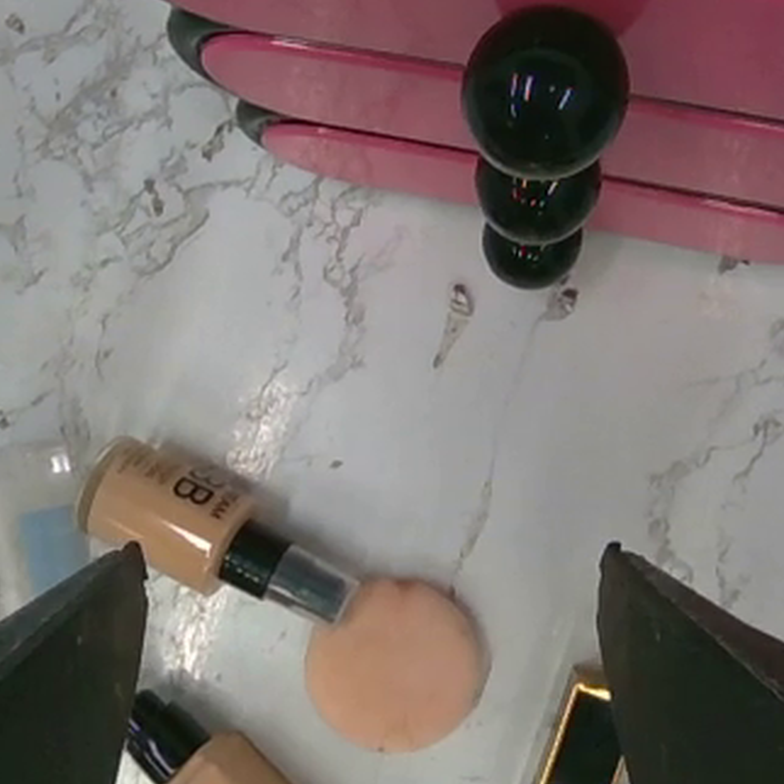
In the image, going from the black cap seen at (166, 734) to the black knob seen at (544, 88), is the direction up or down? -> up
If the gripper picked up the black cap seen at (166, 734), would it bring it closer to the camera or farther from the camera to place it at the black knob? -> closer
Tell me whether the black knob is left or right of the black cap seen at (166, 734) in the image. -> right
